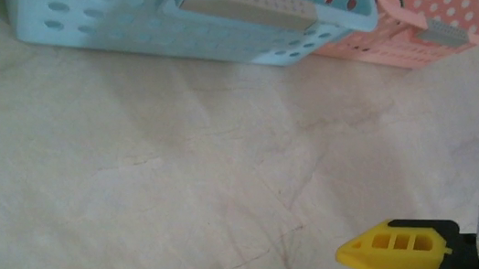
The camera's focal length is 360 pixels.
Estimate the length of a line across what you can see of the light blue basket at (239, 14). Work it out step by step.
True size ≈ 20.7 cm
Edge pixels: (9, 15), (377, 15)
Size in the image = 377 - 9 = 368 px
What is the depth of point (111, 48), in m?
0.202
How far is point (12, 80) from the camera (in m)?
0.177
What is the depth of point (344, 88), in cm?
33.7
